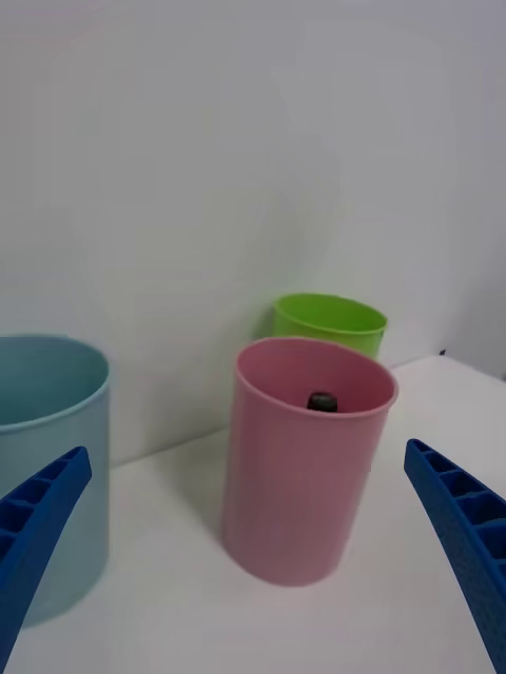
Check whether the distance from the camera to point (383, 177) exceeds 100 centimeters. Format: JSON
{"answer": false}

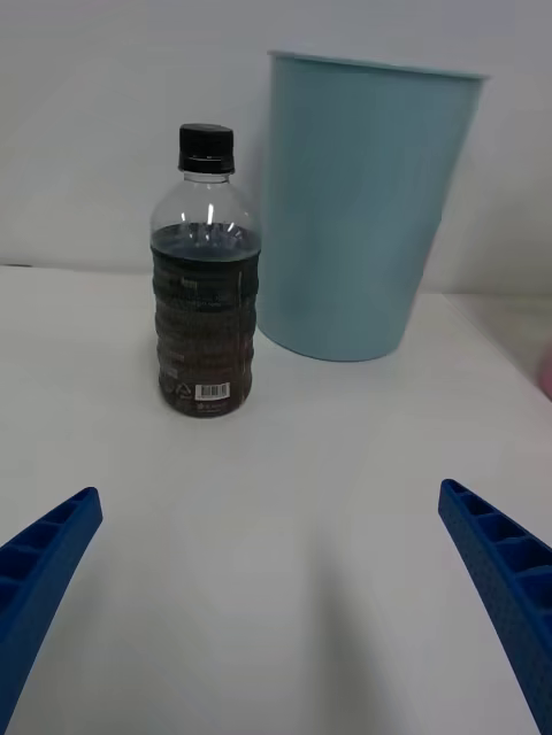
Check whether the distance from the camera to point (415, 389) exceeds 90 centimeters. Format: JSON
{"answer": false}

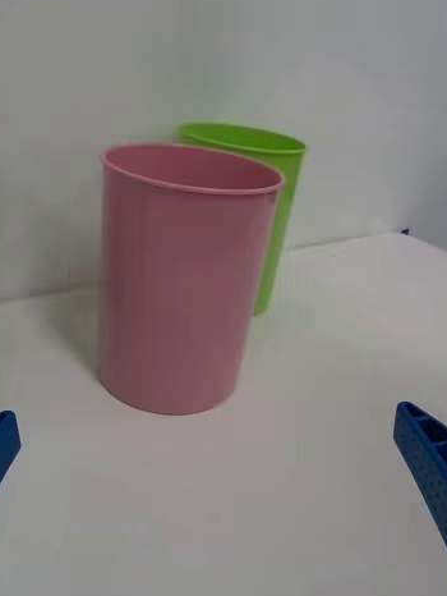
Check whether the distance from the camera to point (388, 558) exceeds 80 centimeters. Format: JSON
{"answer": false}

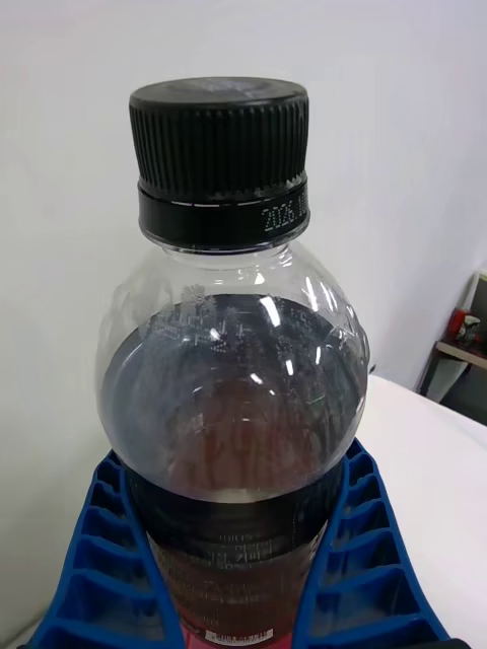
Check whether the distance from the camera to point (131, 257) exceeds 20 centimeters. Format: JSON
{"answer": true}

